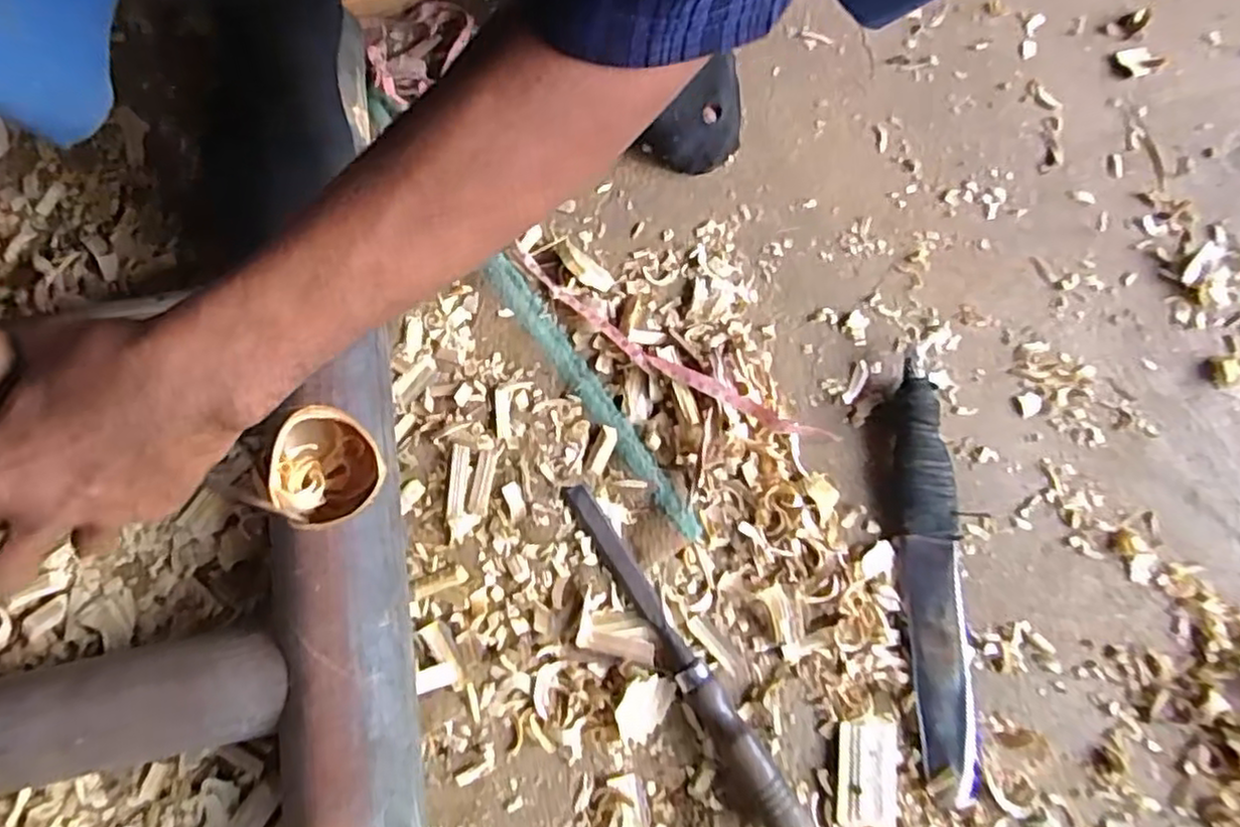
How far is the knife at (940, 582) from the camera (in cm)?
46.1
